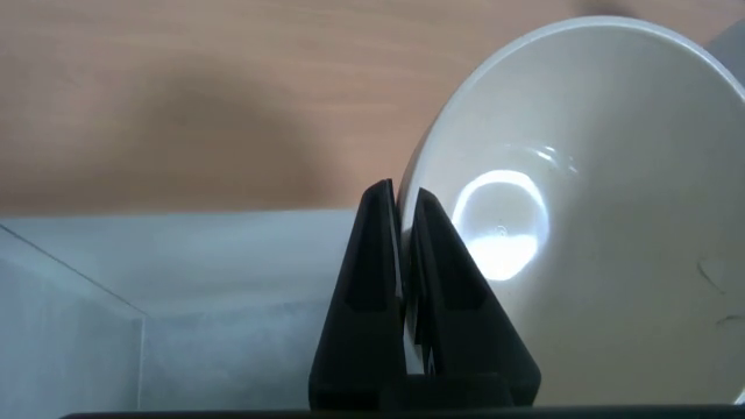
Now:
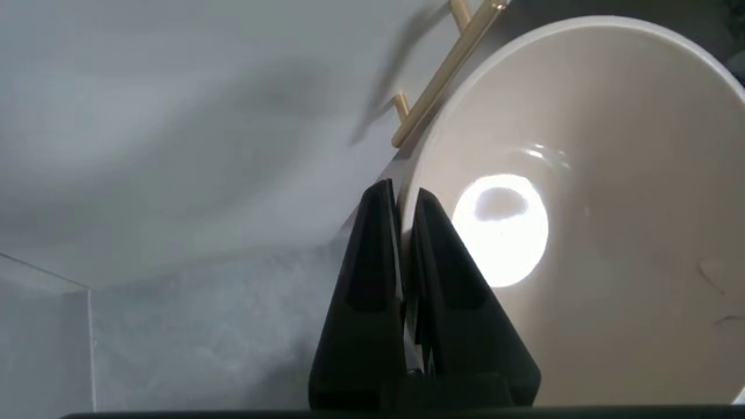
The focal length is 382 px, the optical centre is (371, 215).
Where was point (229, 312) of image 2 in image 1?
[245, 344]
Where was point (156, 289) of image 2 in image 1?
[192, 321]
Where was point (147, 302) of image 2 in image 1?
[185, 330]
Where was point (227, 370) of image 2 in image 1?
[238, 390]
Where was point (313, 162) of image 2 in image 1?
[315, 268]
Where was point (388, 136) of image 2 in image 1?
hidden
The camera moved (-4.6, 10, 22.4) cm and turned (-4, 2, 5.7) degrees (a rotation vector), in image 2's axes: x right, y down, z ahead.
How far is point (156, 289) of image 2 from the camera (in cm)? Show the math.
Same point in image 1: (192, 321)
Lens distortion: small
With the camera's turn undone = (192, 321) rotated by (4, -2, -5.7) degrees = (189, 312)
Disparity in x = 189 - 156 = 33 px
Pixels from centre = 189 - 371 = -182 px
Depth = (focal length * move right - pixels from centre * move ahead) / disparity = (382 * (-4.6) - (-182) * 22.4) / 33 = (-1757.2 - (-4076.8)) / 33 = 2319.6 / 33 = 70.3 cm
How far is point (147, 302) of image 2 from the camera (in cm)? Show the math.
Same point in image 1: (185, 330)
Lens distortion: small
With the camera's turn undone = (185, 330) rotated by (4, -2, -5.7) degrees = (183, 322)
Disparity in x = 183 - 147 = 36 px
Pixels from centre = 183 - 371 = -188 px
Depth = (focal length * move right - pixels from centre * move ahead) / disparity = (382 * (-4.6) - (-188) * 22.4) / 36 = (-1757.2 - (-4211.2)) / 36 = 2454 / 36 = 68.2 cm
